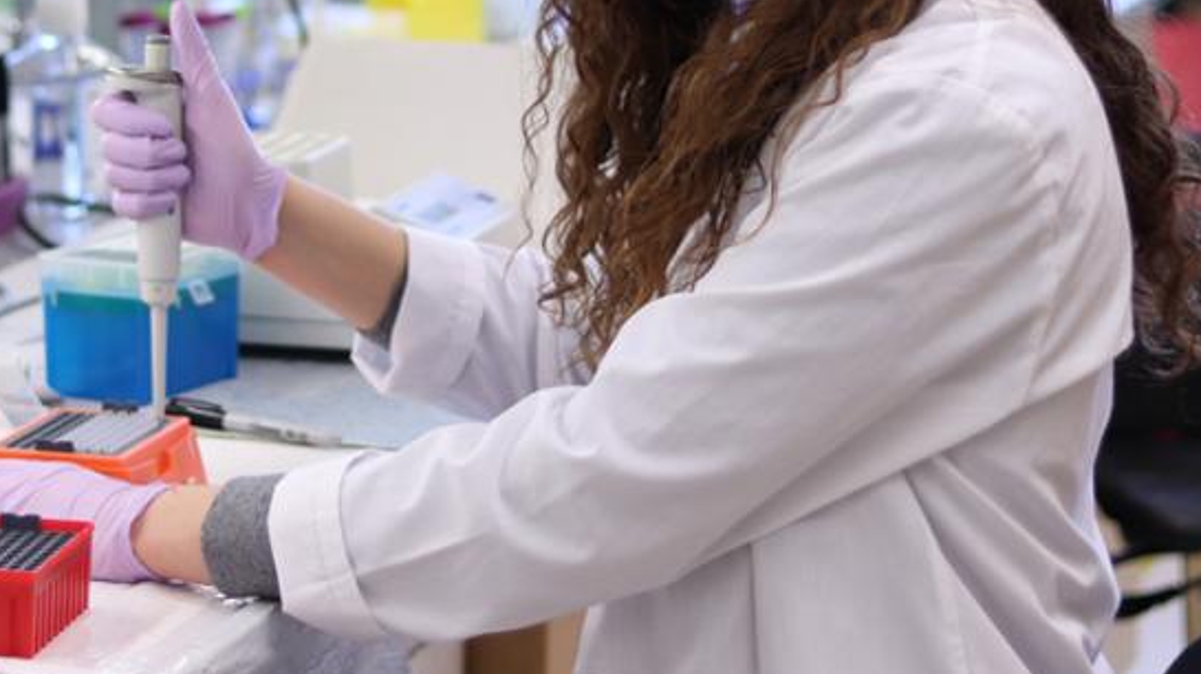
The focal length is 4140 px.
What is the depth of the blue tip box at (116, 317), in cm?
266.2
